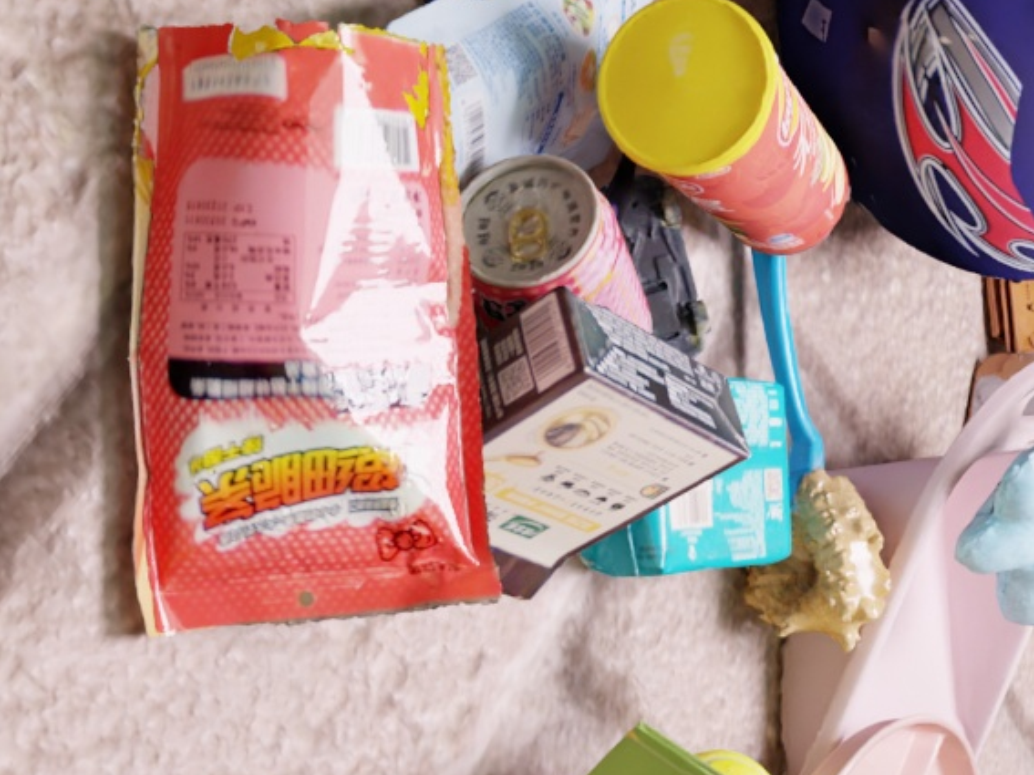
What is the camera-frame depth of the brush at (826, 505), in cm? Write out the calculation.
Opposite edges: (786, 260), (778, 635)
True size parallel to the image plane ~ 19.2 cm
Apparent size = sqrt((786 - 778)**2 + (635 - 260)**2) = 375 px
Focal length ~ 1670 px
Depth = focal length * true size / apparent size = 1670 * 19.2 / 375 = 85.5 cm
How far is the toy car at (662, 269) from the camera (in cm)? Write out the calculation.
Opposite edges: (625, 161), (694, 355)
True size parallel to the image plane ~ 9.5 cm
Apparent size = sqrt((694 - 625)**2 + (355 - 161)**2) = 206 px
Depth = focal length * true size / apparent size = 1670 * 9.5 / 206 = 77.0 cm
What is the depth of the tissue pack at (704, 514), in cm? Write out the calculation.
Opposite edges: (775, 382), (609, 576)
True size parallel to the image plane ~ 12.0 cm
Apparent size = sqrt((775 - 609)**2 + (576 - 382)**2) = 255 px
Depth = focal length * true size / apparent size = 1670 * 12.0 / 255 = 78.6 cm
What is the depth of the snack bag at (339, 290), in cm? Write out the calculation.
Opposite edges: (272, 23), (327, 619)
True size parallel to the image plane ~ 20.9 cm
Apparent size = sqrt((327 - 272)**2 + (619 - 23)**2) = 599 px
Depth = focal length * true size / apparent size = 1670 * 20.9 / 599 = 58.3 cm
